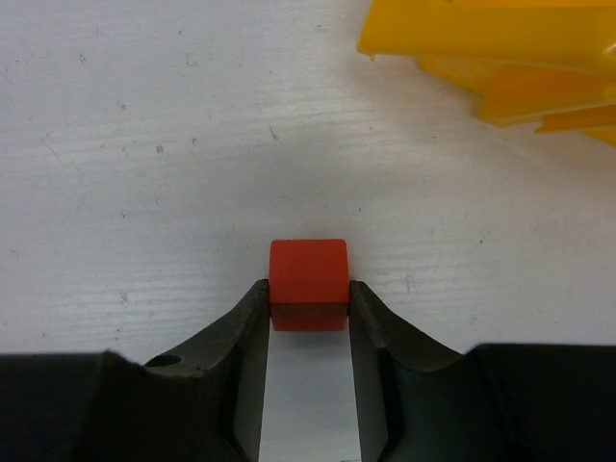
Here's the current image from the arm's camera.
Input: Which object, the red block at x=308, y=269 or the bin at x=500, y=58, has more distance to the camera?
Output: the red block
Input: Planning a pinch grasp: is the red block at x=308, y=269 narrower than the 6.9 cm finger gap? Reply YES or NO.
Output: YES
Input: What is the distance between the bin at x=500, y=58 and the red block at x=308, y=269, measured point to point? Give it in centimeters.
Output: Straight line: 8.7 cm.
